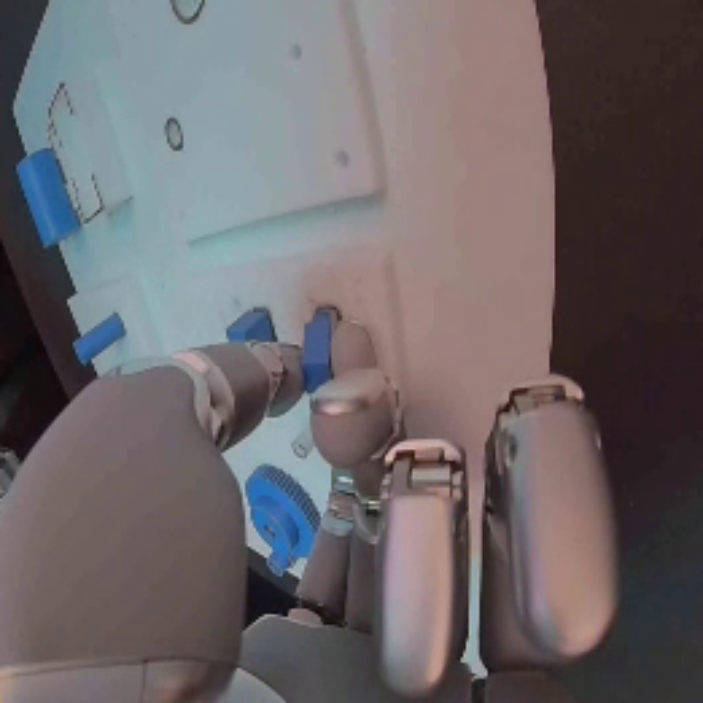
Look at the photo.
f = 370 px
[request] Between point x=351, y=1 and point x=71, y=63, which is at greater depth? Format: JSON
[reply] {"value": "point x=71, y=63"}
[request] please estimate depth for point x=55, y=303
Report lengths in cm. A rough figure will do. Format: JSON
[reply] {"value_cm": 36}
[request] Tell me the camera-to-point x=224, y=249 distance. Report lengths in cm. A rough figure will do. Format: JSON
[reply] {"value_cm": 16}
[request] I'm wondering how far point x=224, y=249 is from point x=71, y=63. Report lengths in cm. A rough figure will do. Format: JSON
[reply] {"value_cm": 15}
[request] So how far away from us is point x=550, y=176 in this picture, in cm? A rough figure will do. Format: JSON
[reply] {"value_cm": 9}
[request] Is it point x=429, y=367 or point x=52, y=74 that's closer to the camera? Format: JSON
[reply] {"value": "point x=429, y=367"}
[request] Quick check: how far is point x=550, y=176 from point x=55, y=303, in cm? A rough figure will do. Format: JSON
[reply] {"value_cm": 50}
